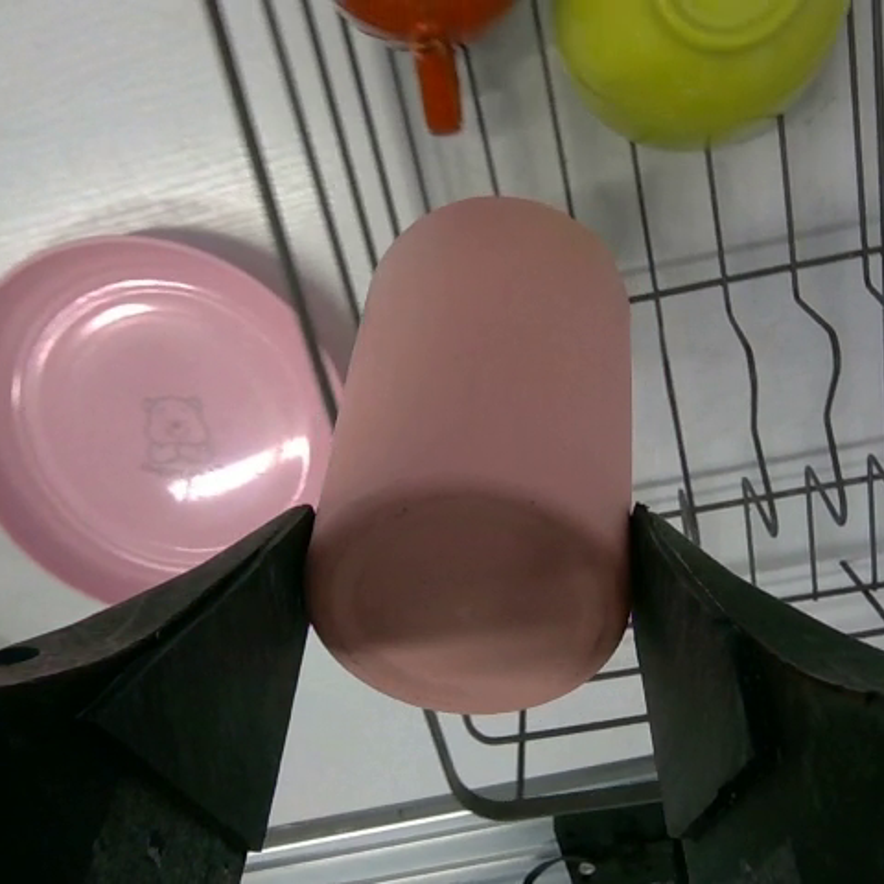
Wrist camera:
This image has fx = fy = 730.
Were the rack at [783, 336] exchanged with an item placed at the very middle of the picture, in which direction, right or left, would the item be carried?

Right.

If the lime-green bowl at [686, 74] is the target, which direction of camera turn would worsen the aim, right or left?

Left.

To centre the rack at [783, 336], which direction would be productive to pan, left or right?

Right.

